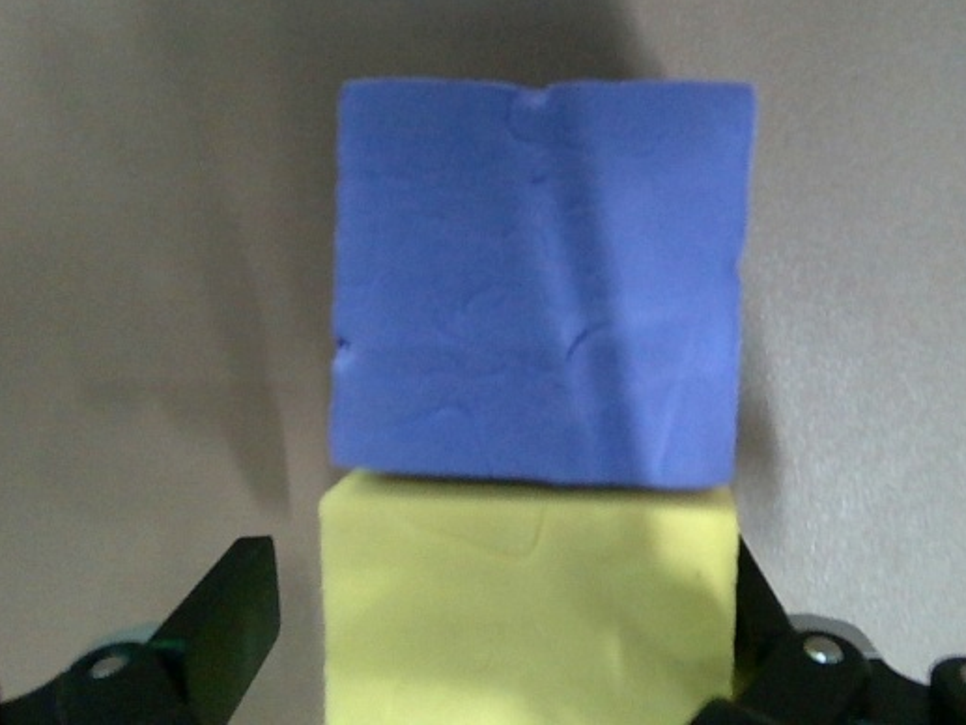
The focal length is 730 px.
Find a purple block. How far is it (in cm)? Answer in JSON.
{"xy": [540, 240], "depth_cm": 10.3}
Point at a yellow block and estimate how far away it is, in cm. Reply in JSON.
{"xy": [486, 604], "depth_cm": 10.5}
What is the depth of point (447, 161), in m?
0.104
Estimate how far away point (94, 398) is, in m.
0.175
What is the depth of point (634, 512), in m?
0.101
